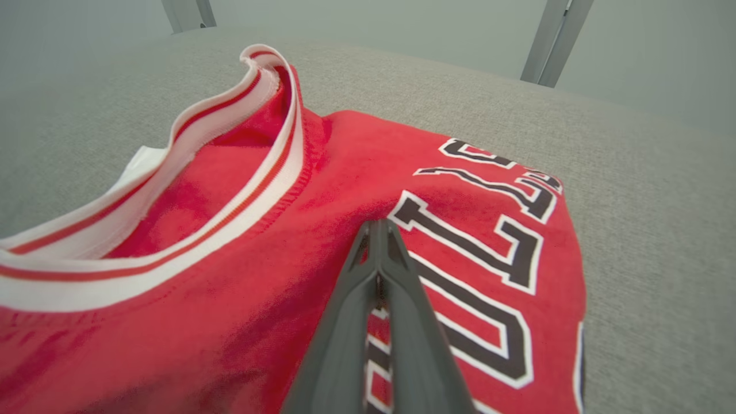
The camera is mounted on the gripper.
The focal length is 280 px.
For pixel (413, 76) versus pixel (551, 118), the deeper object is pixel (413, 76).
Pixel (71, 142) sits 9.3 in from the camera.
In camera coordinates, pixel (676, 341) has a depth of 4.6 in.
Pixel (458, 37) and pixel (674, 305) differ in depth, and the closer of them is pixel (674, 305).
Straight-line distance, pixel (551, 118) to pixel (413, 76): 5.5 in.
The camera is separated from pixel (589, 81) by 21.5 in.
